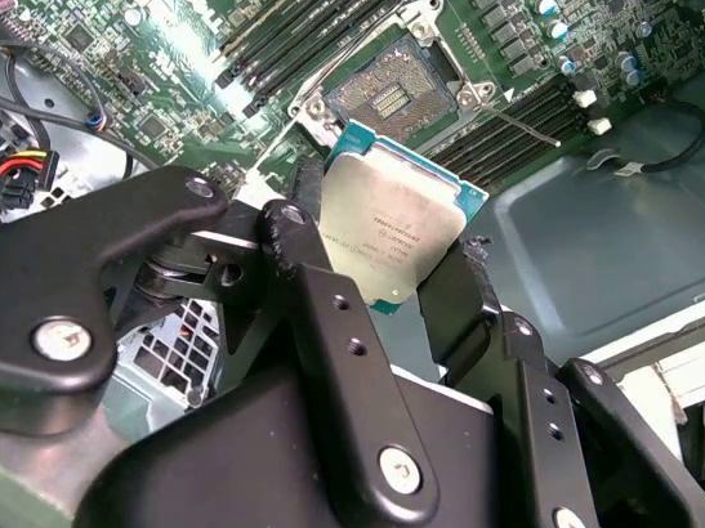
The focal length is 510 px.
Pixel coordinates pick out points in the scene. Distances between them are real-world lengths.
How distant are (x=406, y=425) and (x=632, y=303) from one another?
0.182 meters

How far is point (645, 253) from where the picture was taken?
0.752 feet

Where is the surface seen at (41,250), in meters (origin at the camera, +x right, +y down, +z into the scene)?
(-0.043, -0.002, 0.069)

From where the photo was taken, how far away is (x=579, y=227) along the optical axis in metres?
0.268

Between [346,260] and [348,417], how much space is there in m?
0.090

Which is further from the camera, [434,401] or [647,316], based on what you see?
[647,316]

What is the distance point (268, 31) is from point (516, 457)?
9.84 inches

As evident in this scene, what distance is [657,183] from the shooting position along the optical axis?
0.252 meters

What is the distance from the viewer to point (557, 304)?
240 millimetres

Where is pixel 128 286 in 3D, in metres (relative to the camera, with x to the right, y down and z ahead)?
(-0.040, 0.004, 0.090)

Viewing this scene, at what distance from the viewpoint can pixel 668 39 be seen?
26.9 centimetres

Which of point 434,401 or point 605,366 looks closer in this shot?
point 434,401

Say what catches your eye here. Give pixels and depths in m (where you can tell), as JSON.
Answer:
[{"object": "cpu", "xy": [395, 222], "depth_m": 0.144}, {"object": "thin wire lever", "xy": [523, 125]}]

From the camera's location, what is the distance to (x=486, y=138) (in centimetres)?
29.9

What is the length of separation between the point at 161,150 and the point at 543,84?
8.93 inches

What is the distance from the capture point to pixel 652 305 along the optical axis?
0.206 m

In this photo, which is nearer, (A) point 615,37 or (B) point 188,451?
(B) point 188,451

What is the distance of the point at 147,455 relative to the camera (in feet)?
0.187
